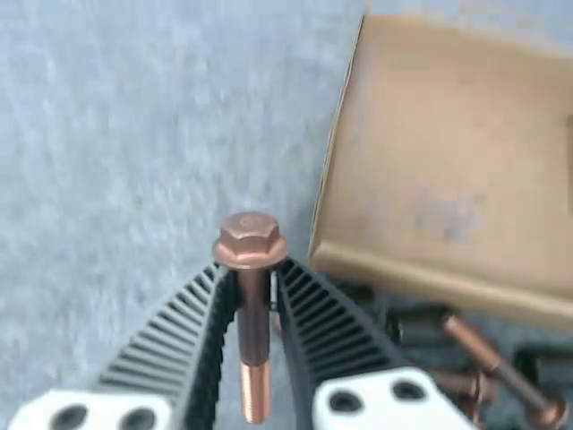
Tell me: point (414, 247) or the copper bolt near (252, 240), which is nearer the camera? the copper bolt near (252, 240)
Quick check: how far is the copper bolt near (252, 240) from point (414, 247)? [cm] 14.1 centimetres
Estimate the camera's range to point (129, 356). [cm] 8.6 centimetres
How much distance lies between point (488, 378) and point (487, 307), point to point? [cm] 3.3 centimetres
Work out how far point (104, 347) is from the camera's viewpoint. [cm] 20.5 centimetres
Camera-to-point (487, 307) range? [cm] 20.2 centimetres
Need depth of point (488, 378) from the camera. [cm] 19.4 centimetres
